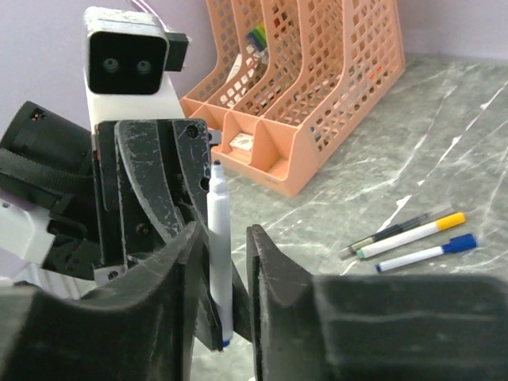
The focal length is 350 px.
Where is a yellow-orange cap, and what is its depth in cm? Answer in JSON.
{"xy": [456, 218], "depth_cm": 38.4}
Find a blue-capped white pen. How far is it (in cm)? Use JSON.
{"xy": [463, 242], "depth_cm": 36.1}
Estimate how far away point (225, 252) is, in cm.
14.6
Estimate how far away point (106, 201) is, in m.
0.191
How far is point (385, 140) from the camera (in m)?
0.517
